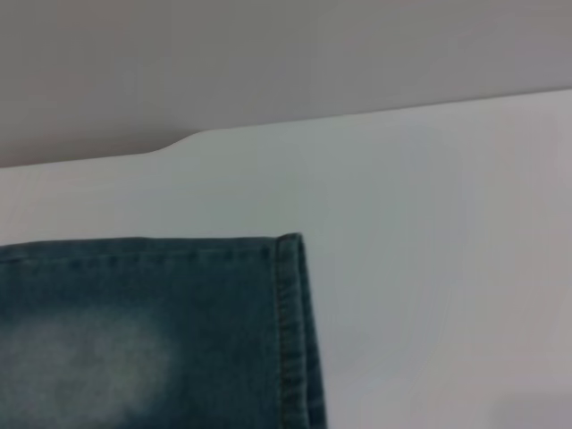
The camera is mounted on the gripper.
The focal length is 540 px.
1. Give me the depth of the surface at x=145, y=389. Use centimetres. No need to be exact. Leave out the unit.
35
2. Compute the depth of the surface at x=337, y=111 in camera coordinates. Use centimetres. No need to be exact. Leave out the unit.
50
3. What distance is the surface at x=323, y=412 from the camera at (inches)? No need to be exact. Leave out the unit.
13
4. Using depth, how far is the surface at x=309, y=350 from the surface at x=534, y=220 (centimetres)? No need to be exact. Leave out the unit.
19
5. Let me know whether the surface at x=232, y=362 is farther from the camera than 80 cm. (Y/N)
N
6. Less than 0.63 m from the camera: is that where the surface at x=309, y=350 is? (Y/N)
Y
